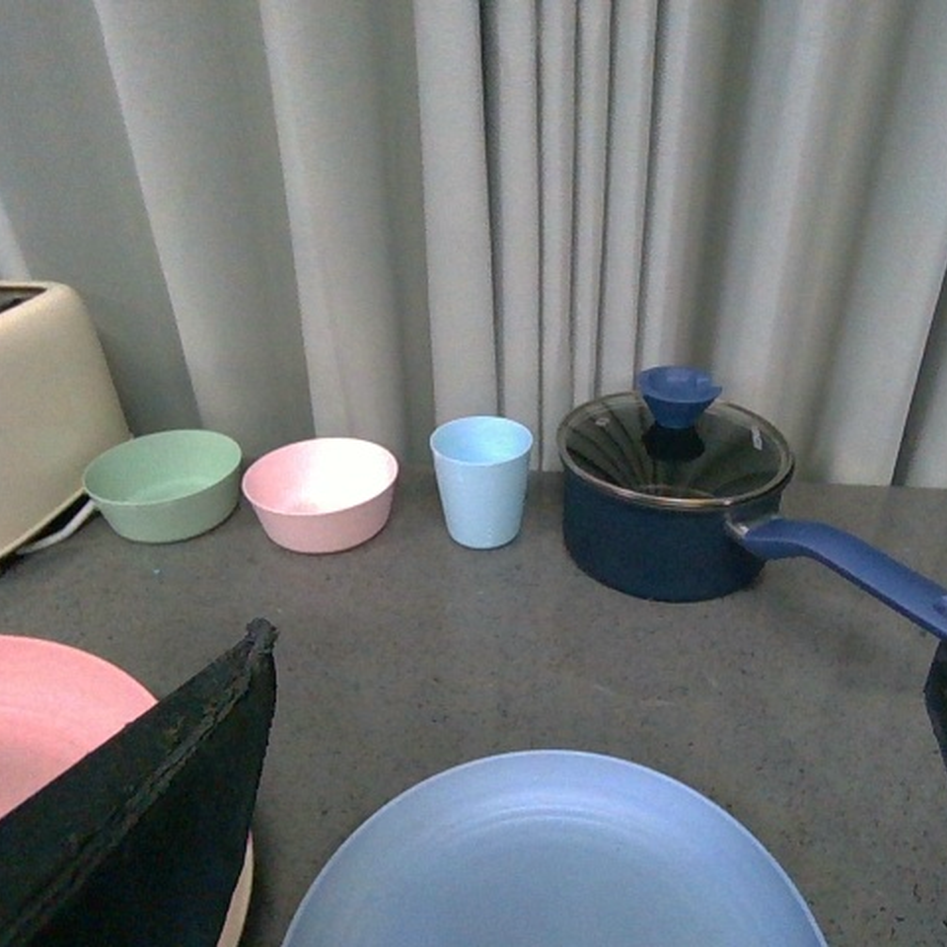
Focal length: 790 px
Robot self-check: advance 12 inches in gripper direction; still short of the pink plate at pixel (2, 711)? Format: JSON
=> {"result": false}
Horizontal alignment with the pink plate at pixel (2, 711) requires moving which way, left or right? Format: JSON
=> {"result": "left"}
